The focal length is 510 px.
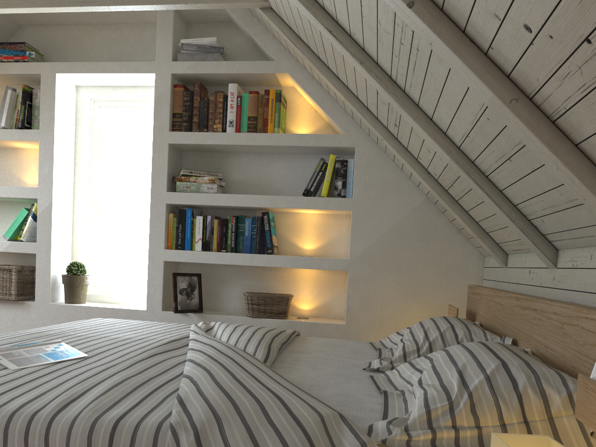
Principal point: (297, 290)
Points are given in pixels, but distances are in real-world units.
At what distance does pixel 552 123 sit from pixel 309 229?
2.02 m

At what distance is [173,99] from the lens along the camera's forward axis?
2.87m

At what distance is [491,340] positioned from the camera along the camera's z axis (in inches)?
63.0

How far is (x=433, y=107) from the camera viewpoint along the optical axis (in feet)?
4.87

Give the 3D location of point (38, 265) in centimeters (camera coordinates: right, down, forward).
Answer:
(-153, -15, 300)

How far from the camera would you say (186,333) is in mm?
1988

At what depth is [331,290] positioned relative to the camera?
2949 millimetres

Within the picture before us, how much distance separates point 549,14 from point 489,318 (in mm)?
1347

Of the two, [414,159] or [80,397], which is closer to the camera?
[80,397]

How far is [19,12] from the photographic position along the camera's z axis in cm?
242

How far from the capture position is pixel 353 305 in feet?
8.96

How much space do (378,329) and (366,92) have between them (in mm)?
1226

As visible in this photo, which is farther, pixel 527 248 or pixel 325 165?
pixel 325 165

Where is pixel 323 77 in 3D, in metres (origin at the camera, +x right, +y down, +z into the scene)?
(0.11, -0.93, 2.24)

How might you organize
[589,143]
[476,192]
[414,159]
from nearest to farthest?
[589,143] → [476,192] → [414,159]

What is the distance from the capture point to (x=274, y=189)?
297 centimetres

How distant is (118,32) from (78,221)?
1162 mm

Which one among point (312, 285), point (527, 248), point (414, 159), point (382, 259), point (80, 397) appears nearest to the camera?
point (80, 397)

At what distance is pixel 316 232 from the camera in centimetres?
295

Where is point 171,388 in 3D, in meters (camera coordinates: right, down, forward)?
(-0.30, 0.24, 1.22)

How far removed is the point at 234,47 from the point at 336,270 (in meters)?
1.43

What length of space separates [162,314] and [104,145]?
1234mm

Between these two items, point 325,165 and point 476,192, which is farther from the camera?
point 325,165
